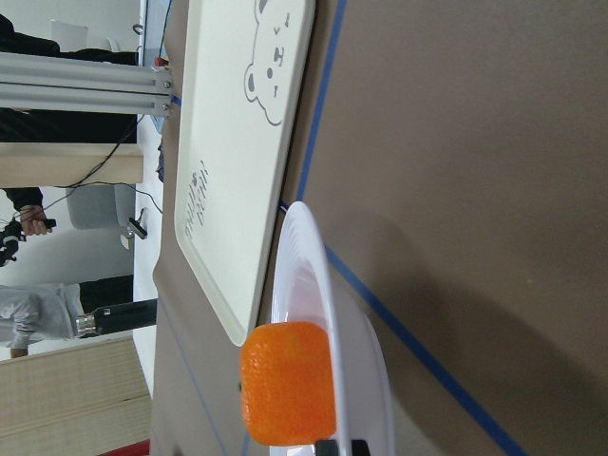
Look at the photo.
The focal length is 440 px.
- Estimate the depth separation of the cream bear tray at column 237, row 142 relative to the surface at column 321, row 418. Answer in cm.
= 27.8
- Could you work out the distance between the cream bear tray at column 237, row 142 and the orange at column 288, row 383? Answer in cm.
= 32.3
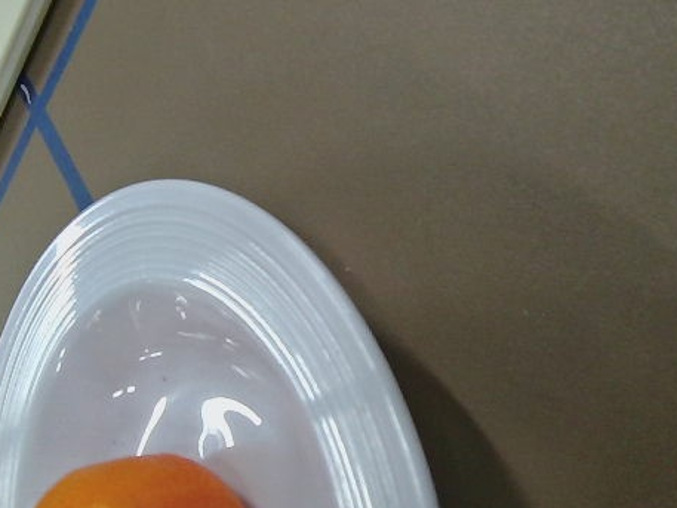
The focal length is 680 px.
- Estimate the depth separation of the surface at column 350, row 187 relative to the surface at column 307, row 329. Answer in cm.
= 4.0
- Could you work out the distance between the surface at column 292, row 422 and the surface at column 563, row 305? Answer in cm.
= 7.8
